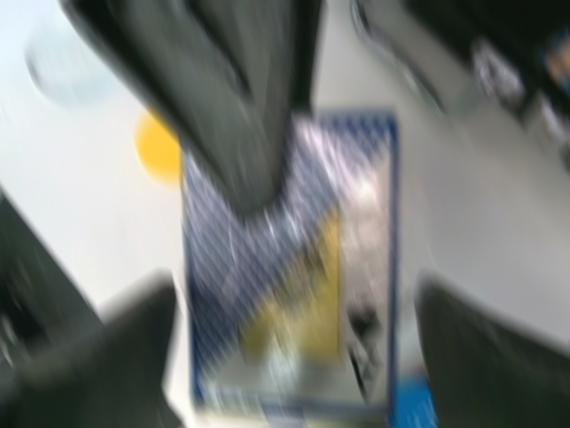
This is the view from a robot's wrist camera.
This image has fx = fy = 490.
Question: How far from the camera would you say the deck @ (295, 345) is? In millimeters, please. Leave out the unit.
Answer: 142

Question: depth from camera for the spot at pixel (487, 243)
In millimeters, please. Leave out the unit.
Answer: 262

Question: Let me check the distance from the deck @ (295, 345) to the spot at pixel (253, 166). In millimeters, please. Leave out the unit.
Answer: 54

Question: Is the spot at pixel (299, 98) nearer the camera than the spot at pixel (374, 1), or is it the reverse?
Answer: spot at pixel (299, 98)

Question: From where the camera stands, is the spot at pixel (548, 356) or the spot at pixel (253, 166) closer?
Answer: spot at pixel (548, 356)

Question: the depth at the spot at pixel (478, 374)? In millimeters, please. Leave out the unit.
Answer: 96

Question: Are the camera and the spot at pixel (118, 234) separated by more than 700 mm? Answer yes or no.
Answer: No.

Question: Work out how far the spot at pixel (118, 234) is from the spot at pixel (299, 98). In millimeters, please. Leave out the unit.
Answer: 183

